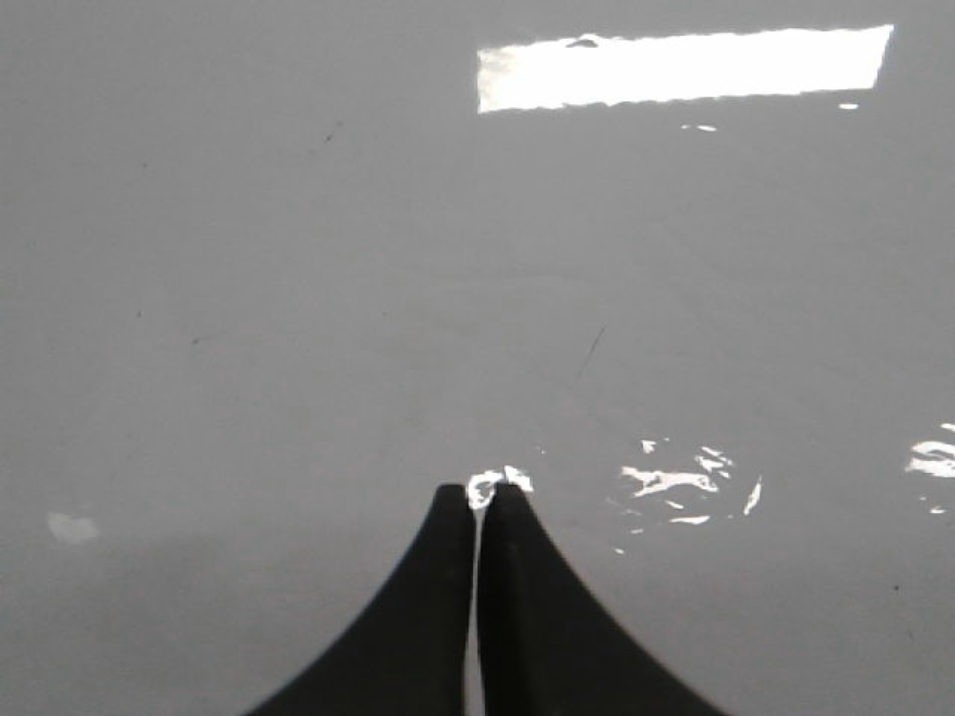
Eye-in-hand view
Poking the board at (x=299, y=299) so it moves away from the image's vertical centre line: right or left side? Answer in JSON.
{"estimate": "right"}
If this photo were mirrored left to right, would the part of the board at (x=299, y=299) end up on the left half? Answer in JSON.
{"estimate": "no"}
